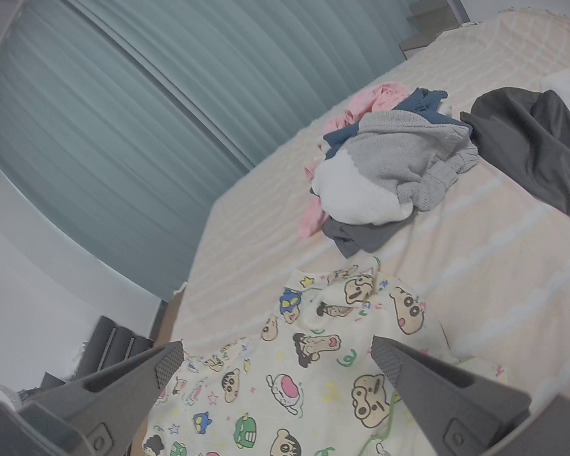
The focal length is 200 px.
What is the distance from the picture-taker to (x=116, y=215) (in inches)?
51.40

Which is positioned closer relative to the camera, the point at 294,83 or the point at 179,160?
the point at 294,83

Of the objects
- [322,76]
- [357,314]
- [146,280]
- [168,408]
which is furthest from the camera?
[146,280]

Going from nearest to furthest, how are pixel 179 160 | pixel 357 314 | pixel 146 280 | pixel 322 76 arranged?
pixel 357 314 < pixel 322 76 < pixel 179 160 < pixel 146 280

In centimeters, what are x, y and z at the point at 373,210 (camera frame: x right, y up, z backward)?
(11.4, 2.3, -25.1)

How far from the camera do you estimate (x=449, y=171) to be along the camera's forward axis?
0.25m

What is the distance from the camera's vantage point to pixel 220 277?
0.53 meters

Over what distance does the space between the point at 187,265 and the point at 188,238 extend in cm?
32.6

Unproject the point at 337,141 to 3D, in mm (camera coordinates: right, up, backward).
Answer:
(101, 166, -369)

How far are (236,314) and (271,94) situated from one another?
1202mm

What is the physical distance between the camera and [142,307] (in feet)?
5.17

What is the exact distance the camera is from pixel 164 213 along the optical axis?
4.590 ft

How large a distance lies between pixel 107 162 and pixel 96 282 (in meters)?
1.05

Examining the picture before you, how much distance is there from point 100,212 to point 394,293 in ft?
6.35

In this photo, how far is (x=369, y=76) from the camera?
1086 mm

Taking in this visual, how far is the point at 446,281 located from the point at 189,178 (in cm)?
144.6

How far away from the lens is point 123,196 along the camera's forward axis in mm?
1250

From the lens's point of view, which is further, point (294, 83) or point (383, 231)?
point (294, 83)

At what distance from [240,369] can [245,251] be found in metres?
0.30

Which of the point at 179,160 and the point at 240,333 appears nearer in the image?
the point at 240,333

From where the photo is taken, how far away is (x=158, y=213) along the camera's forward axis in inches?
54.78

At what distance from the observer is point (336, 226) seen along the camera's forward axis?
294 millimetres

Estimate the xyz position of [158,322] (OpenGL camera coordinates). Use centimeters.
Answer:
(-124.1, -91.4, -163.9)
